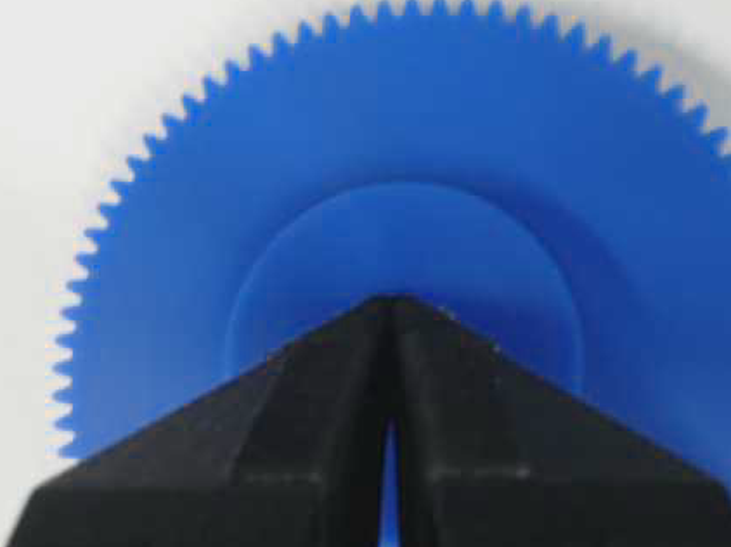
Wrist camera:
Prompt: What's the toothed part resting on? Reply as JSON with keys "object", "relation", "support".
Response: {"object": "blue gear", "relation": "on", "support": "white surface"}

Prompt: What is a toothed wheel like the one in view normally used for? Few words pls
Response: Transmitting rotation and torque

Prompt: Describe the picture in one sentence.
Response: A close-up from above of a big blue gear with a raised round center on a white surface, with black gripper fingers in front of it.

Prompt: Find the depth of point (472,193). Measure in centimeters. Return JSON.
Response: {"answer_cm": 16.8}

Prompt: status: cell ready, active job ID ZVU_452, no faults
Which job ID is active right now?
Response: The active job ID is ZVU_452.

